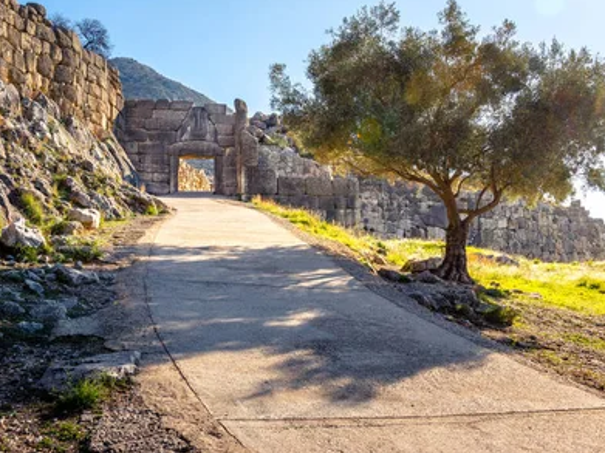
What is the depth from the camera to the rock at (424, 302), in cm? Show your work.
Edges: (408, 293), (436, 309)
Real size across the view ≈ 35.8 cm
Size in the image = √((436 − 408)² + (309 − 293)²) = 32 px
Focal length ≈ 620 px
Depth = focal length × real size / size in the image = 620 × 35.8 / 32 = 693.6 cm
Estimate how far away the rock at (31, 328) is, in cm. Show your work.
Edges: (16, 326), (43, 327)
Real size across the view ≈ 19.4 cm
Size in the image = √((43 − 16)² + (327 − 326)²) = 27 px
Depth = focal length × real size / size in the image = 620 × 19.4 / 27 = 445.5 cm
